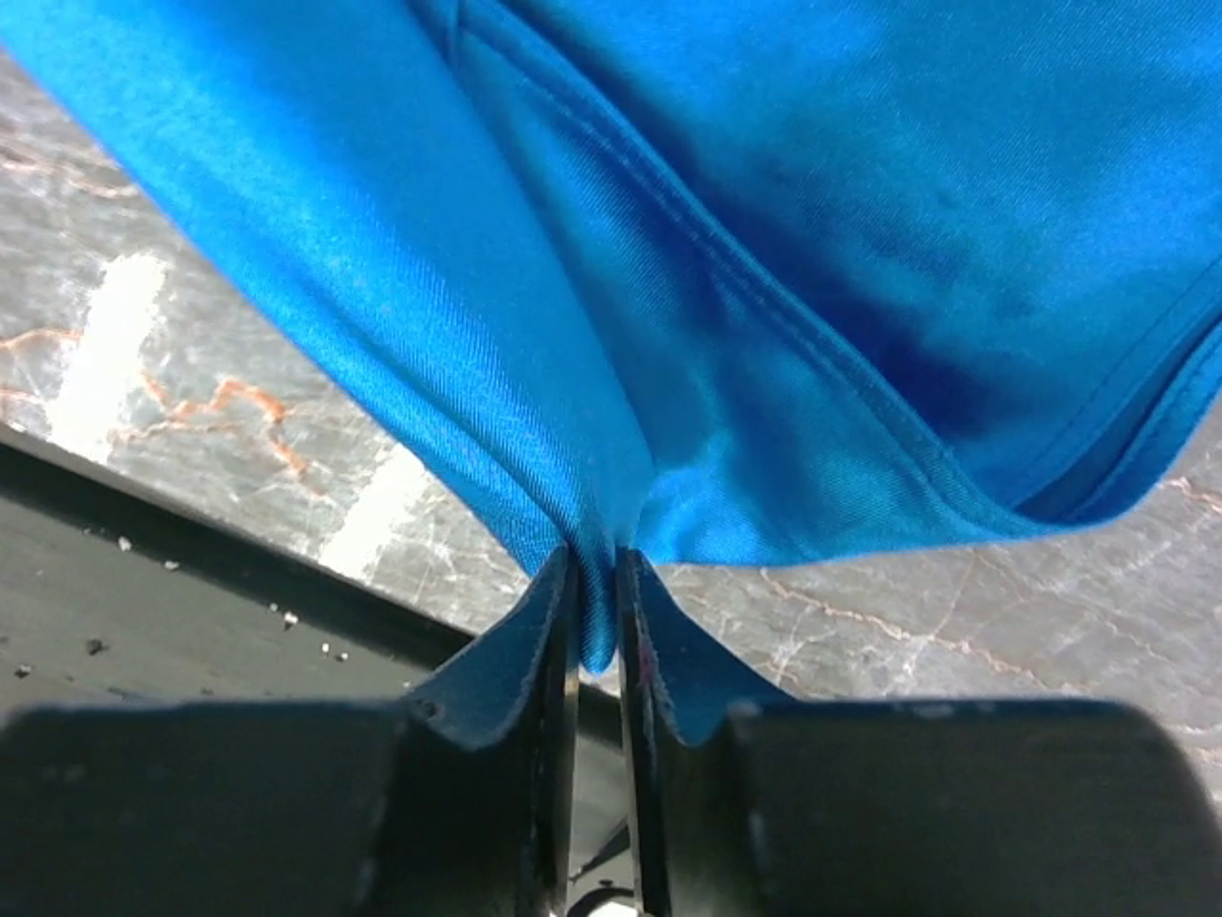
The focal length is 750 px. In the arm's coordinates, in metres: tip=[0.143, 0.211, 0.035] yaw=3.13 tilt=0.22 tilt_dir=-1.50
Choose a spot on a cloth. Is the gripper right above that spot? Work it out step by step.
Cloth: pixel (804, 247)
Where the gripper would land: (598, 564)
Error right in the picture ≈ 0.037 m
Error up in the picture ≈ 0.056 m
Picture right, in the arm's axes = (cos(yaw), sin(yaw)) = (cos(3.13), sin(3.13)) = (-1.000, 0.012)
Picture up, in the arm's axes = (-sin(yaw), cos(yaw)) = (-0.012, -1.000)
Move = error right × picture right + error up × picture up = 0.037 × (-1.000, 0.012) + 0.056 × (-0.012, -1.000) = (-0.038, -0.056) m
Goal = tip + move = (0.143, 0.211) + (-0.038, -0.056) = (0.105, 0.155) m
Distance to move = √((-0.038)² + (-0.056)²) = 0.068 m
Lined up (within 0.02 m)? 0.068 ≥ 0.02, so no
